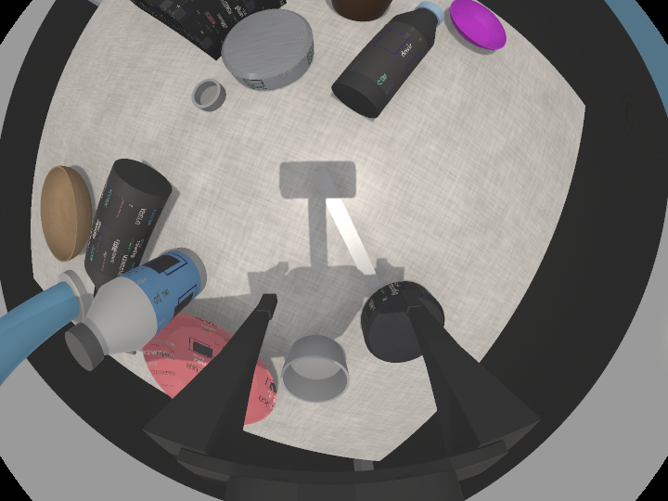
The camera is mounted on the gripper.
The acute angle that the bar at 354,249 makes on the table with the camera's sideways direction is 64 degrees.
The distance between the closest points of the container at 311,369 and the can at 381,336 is 1.1 inches.
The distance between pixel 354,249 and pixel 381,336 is 3.5 inches.
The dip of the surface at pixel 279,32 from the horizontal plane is 0 degrees.
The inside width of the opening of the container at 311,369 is 2.6 inches.
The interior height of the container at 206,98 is 0.5 inches.
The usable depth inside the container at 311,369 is 1.3 inches.
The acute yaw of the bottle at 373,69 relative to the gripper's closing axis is 54 degrees.
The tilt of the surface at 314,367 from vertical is 90 degrees.
